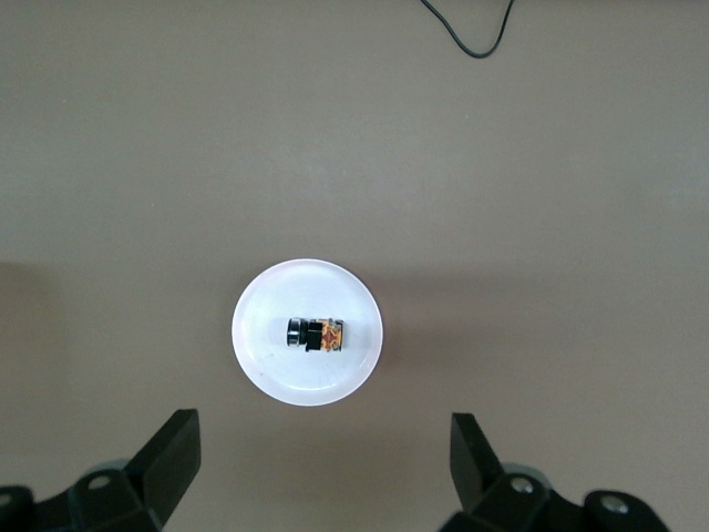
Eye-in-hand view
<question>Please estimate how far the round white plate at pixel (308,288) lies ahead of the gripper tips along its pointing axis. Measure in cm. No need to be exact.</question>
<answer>37 cm in the pointing direction.</answer>
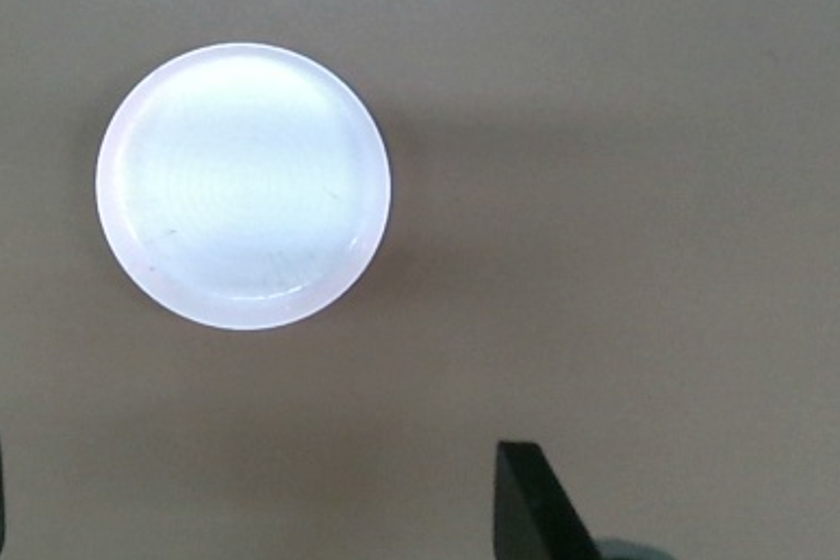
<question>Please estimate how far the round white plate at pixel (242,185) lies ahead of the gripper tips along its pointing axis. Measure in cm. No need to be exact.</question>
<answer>38 cm in the pointing direction.</answer>
